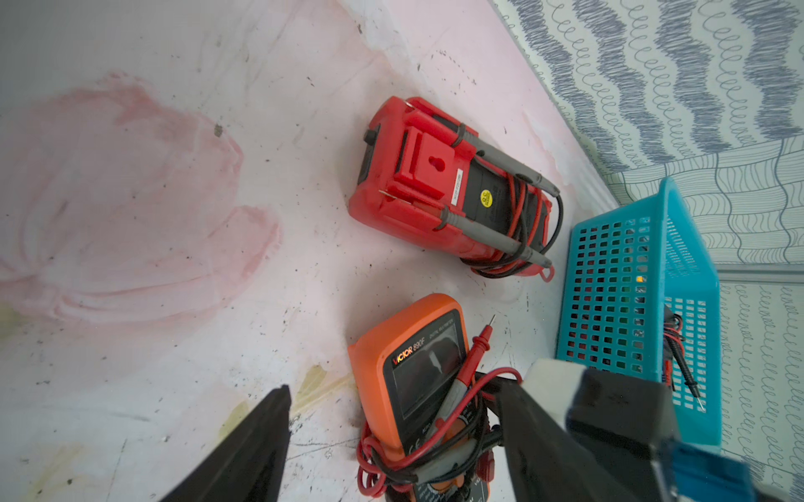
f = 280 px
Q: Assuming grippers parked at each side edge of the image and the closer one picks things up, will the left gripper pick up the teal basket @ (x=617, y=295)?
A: No
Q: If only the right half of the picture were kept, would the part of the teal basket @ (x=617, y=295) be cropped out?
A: No
